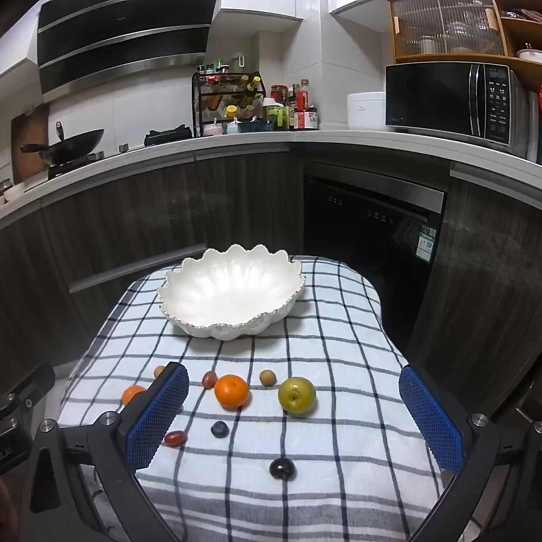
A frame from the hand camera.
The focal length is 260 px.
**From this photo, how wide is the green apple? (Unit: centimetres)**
4.7

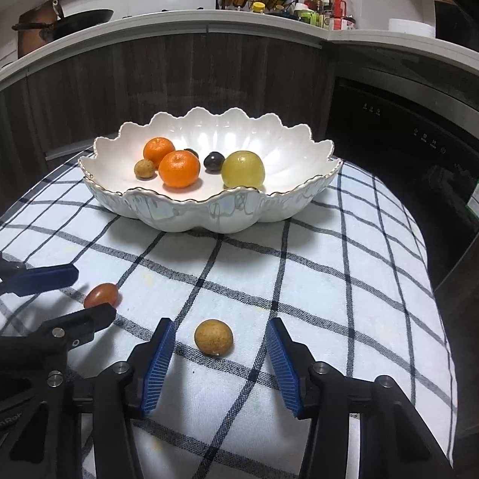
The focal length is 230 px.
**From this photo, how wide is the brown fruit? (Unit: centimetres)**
2.3

